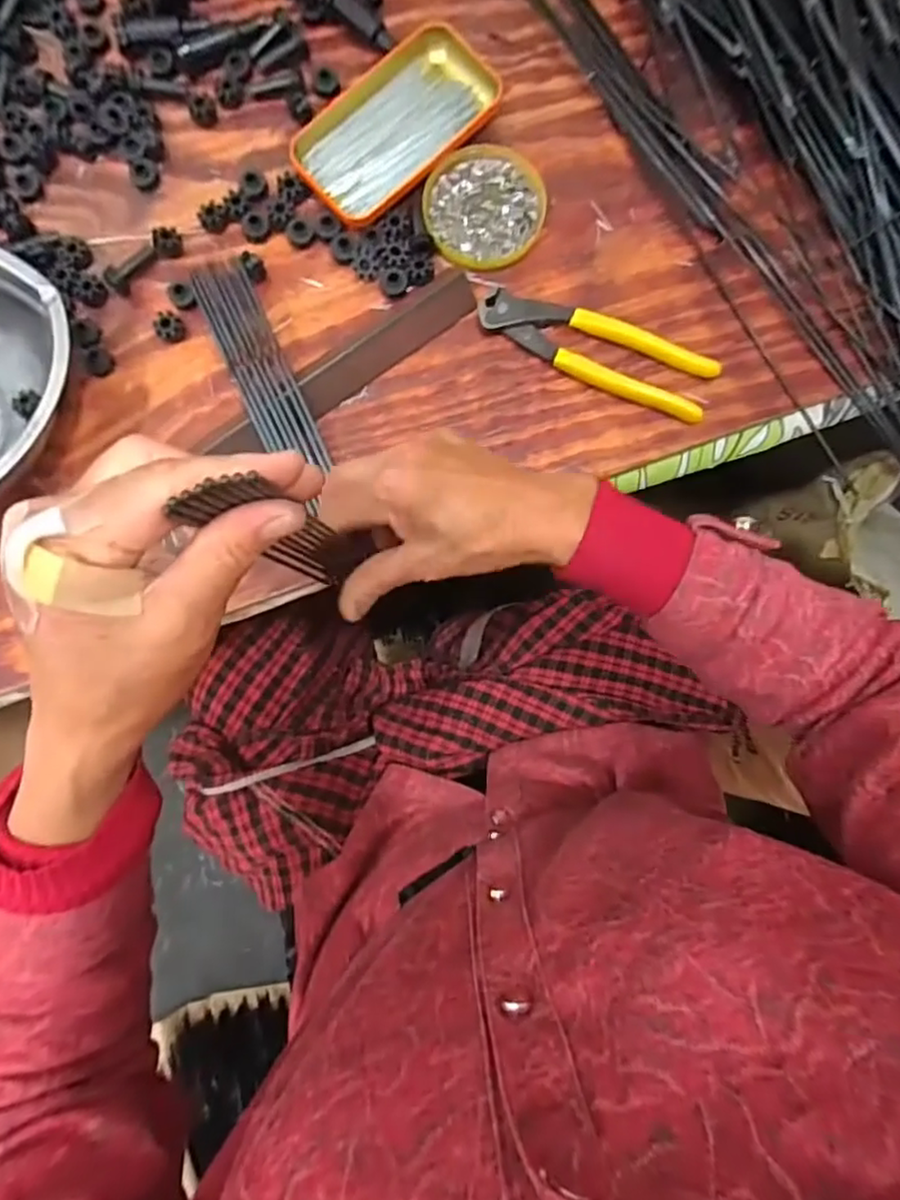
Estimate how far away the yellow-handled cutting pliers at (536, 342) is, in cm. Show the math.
Edge pixels: (477, 314), (701, 405)
Physical size parallel to the image plane ≈ 16.4 cm
Size in the image = √((701 - 477)² + (405 - 314)²) = 242 px
Focal length ≈ 630 px
Distance from the camera = focal length × physical size / size in the image = 630 × 16.4 / 242 = 42.7 cm
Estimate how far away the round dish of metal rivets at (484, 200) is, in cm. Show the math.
Edge pixels: (484, 144), (484, 272)
Physical size parallel to the image plane ≈ 8.9 cm
Size in the image = 272 - 144 = 128 px
Distance from the camera = focal length × physical size / size in the image = 630 × 8.9 / 128 = 43.8 cm
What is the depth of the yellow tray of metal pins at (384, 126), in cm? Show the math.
Edge pixels: (315, 194), (476, 52)
Physical size parallel to the image plane ≈ 14.7 cm
Size in the image = √((476 - 315)² + (194 - 52)²) = 215 px
Distance from the camera = focal length × physical size / size in the image = 630 × 14.7 / 215 = 43.1 cm
